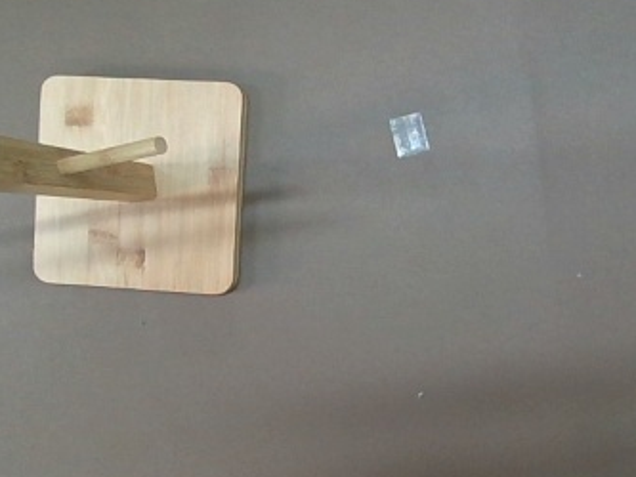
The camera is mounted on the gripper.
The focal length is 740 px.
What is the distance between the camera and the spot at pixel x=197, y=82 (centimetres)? 57.7 centimetres.
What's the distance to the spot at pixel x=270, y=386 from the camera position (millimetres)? 575 millimetres.
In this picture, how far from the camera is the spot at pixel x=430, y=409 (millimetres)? 546 millimetres.
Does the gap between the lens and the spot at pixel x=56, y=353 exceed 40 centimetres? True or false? True.
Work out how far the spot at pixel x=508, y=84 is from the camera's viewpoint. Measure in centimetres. 53.1 centimetres.
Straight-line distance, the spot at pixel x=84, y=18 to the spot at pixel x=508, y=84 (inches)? 13.1 inches.
